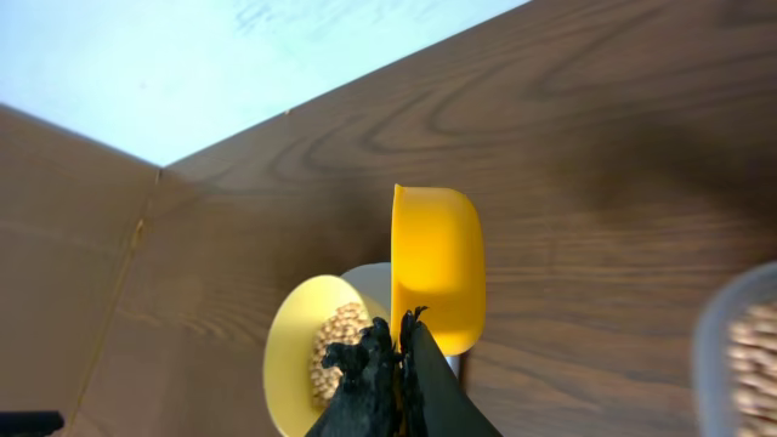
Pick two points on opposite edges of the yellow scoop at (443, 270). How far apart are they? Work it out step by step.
Physical size ≈ 2.9 cm
Endpoints: (392, 270), (483, 270)
Size in the image = 483 − 392 = 91 px
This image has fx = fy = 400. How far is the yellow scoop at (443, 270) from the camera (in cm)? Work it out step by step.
Distance = focal length × physical size ÷ size in the image = 400 × 2.9 ÷ 91 = 12.7 cm
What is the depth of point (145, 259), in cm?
82.7
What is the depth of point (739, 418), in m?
0.152
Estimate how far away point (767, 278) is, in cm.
15.5
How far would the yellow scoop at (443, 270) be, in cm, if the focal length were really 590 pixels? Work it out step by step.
Distance = focal length × physical size ÷ size in the image = 590 × 2.9 ÷ 91 = 18.8 cm
